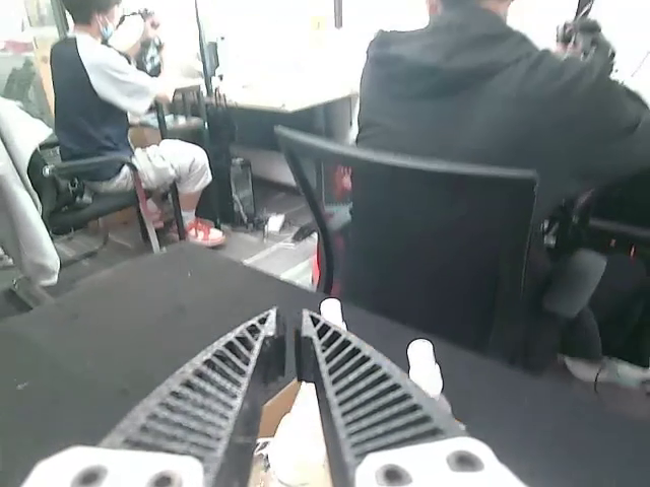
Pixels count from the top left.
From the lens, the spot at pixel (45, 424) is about 0.455 m away.
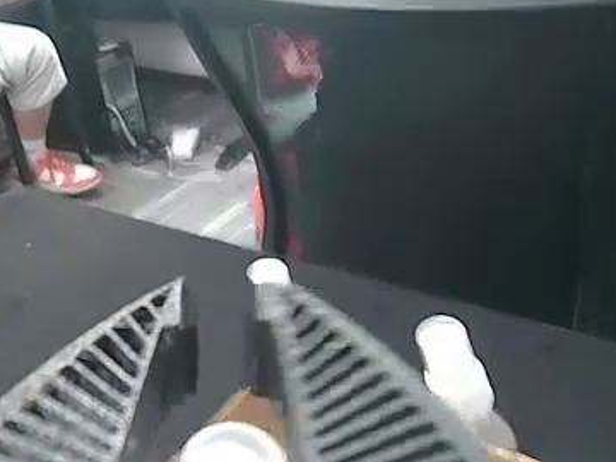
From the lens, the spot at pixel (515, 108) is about 0.591 m away.
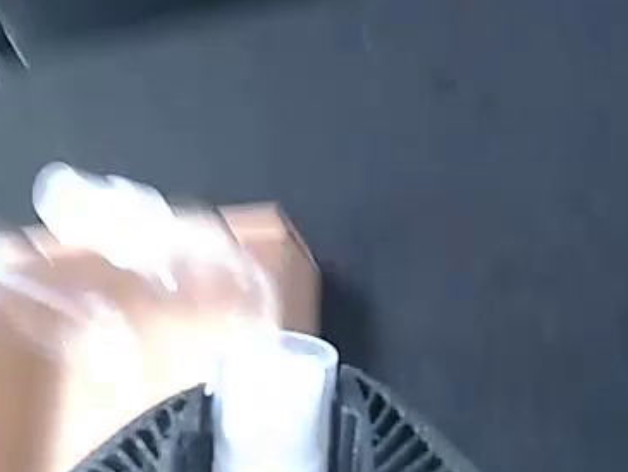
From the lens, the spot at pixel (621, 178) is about 0.338 m away.
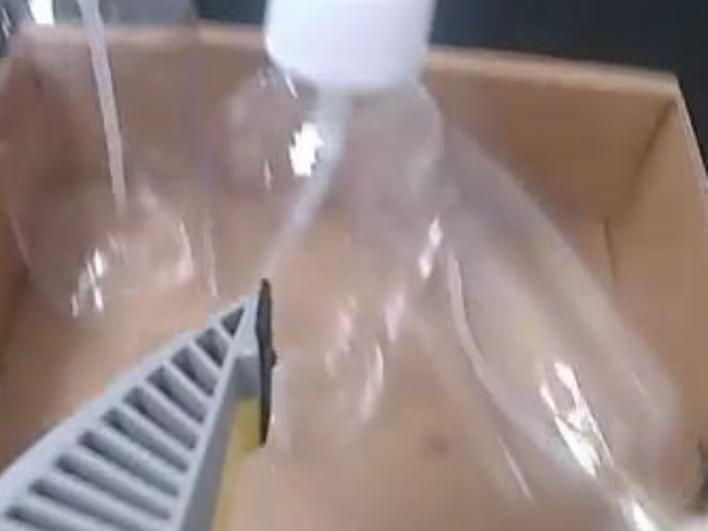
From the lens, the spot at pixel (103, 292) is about 0.243 m away.
